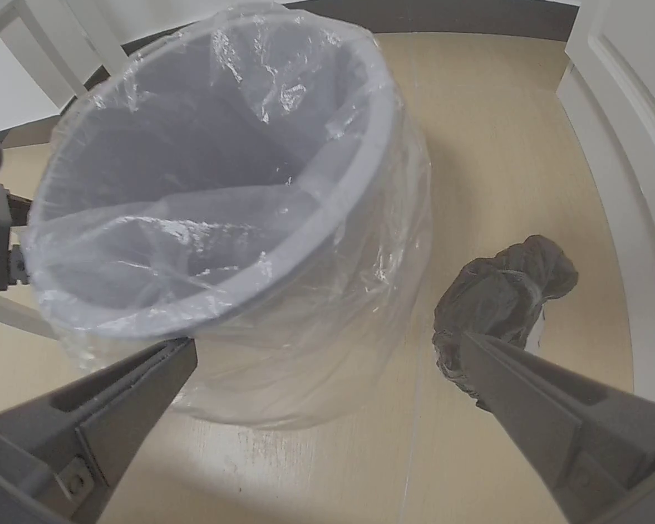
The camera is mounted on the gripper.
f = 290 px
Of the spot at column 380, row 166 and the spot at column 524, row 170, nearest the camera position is the spot at column 380, row 166.
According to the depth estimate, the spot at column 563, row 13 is 34.7 centimeters from the camera.
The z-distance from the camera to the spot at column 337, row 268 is 11.2 centimeters.
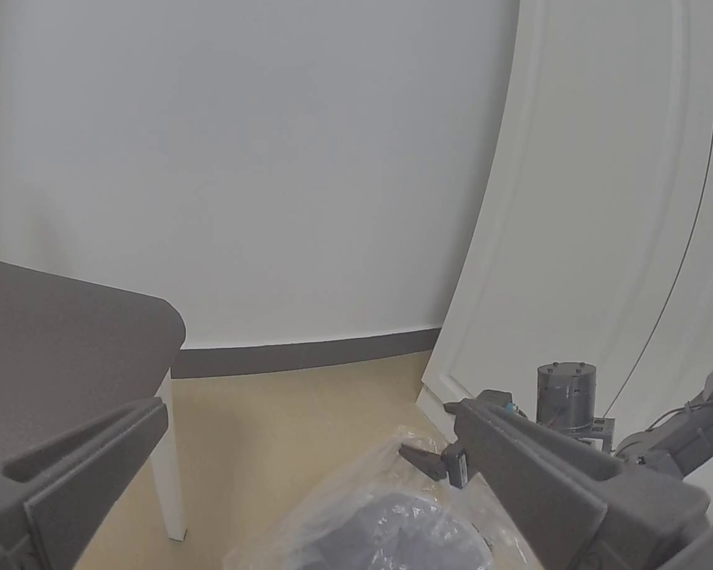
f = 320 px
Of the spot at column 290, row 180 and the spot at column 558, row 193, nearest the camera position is the spot at column 558, row 193.
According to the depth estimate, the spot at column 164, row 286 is 61.4 centimeters from the camera.
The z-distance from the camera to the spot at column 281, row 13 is 48.1 centimeters.
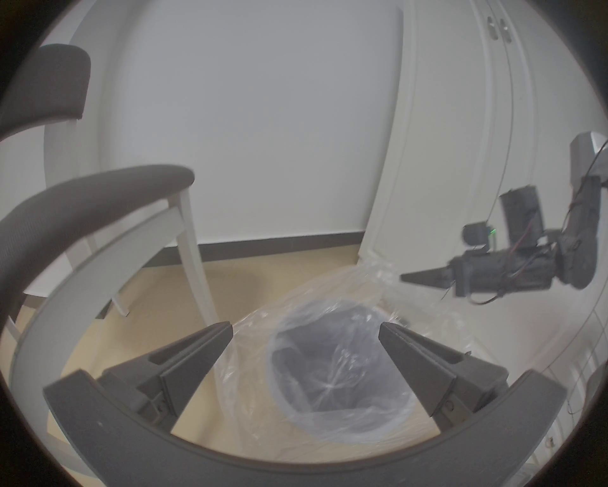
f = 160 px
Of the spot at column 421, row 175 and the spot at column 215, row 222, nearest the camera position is the spot at column 421, row 175.
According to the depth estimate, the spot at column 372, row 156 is 74.7 centimeters from the camera.
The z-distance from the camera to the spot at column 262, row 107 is 46.8 centimeters.
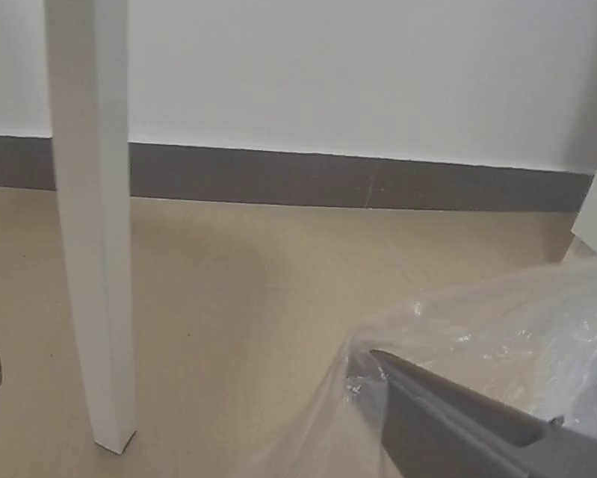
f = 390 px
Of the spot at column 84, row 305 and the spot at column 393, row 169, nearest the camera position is the spot at column 84, row 305.
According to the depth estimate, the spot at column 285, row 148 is 59.7 centimeters from the camera.
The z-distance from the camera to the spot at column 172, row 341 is 37.7 centimeters.
